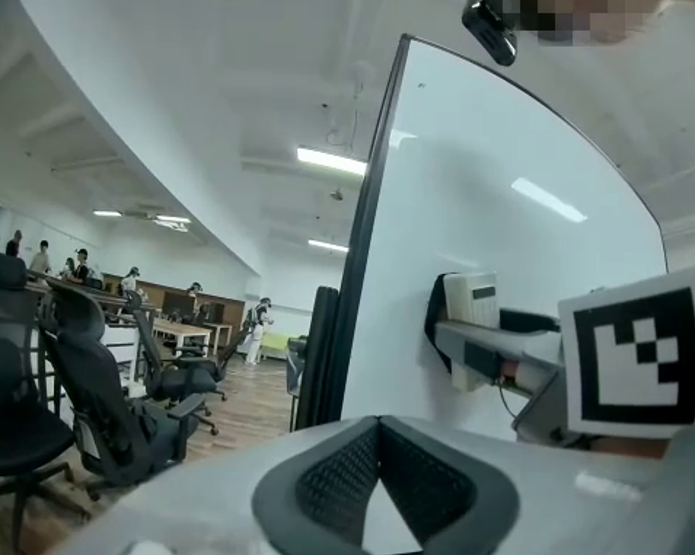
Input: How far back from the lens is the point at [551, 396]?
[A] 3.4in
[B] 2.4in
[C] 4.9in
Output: A
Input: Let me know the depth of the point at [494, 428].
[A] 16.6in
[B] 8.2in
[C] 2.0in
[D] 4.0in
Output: B
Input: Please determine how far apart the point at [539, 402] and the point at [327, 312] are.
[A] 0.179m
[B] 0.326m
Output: A
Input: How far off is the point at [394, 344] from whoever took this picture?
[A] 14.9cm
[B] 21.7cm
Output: B
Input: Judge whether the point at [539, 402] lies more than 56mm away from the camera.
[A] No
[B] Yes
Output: B
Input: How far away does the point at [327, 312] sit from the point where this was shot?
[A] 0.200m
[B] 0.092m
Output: A
